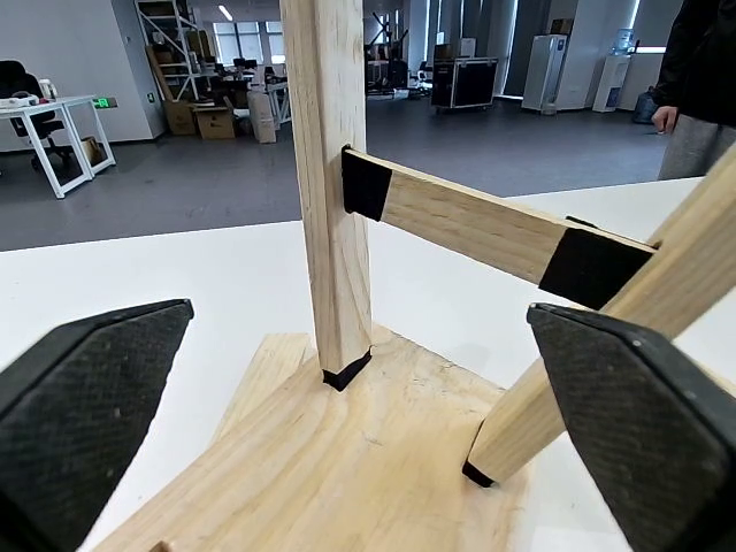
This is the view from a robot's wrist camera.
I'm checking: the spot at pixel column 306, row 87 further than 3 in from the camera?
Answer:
yes
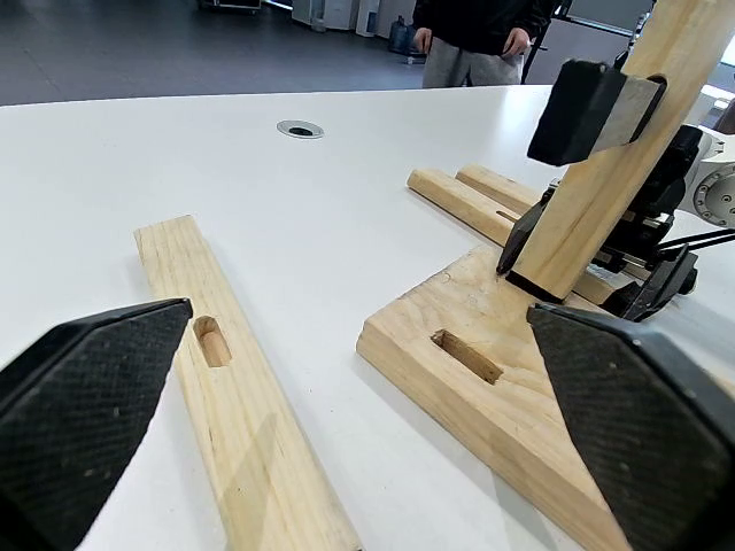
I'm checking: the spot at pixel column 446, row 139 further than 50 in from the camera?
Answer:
no
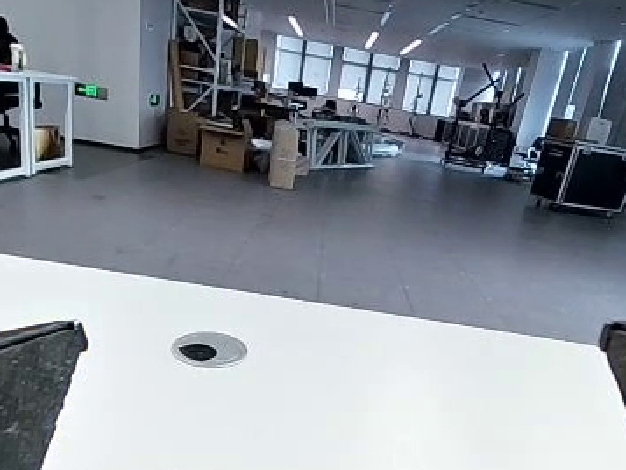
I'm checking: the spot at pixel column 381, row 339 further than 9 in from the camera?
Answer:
yes
